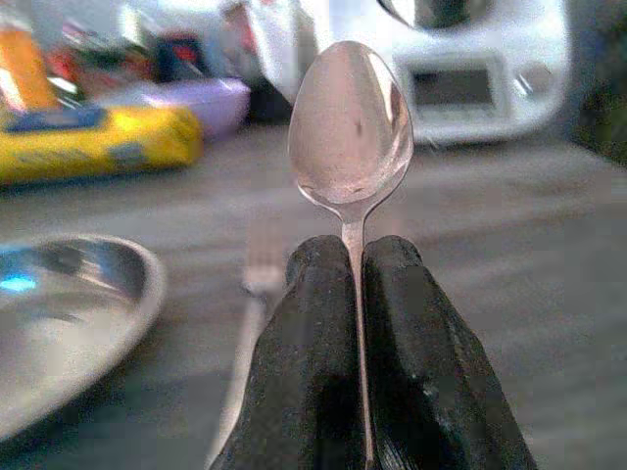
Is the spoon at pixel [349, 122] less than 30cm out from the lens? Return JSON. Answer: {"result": true}
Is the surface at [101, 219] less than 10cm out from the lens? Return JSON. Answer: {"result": false}
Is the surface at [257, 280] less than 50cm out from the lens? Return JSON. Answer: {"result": true}
